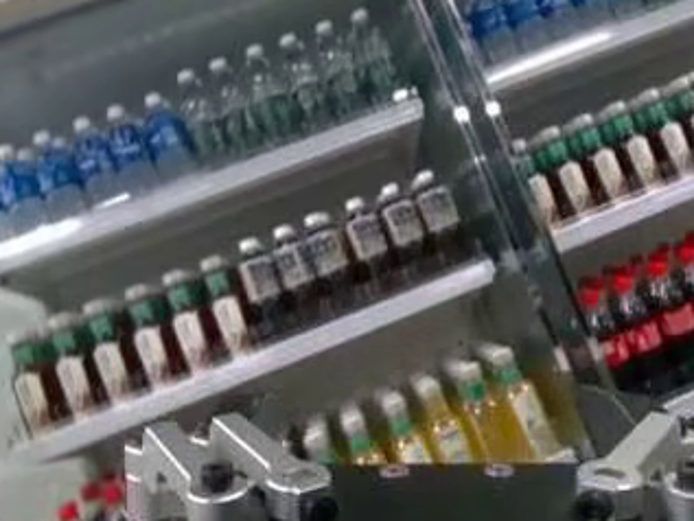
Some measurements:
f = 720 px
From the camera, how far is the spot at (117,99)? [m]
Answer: 1.51 meters
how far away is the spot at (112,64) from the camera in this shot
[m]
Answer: 1.42 meters
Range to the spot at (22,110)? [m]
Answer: 1.45 meters
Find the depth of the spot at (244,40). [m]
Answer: 1.48 meters
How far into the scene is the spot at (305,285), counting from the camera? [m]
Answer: 1.32 meters
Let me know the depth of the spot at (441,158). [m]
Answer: 1.35 meters
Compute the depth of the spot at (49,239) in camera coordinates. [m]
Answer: 1.35 meters
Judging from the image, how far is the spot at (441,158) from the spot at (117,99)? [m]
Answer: 0.69 meters
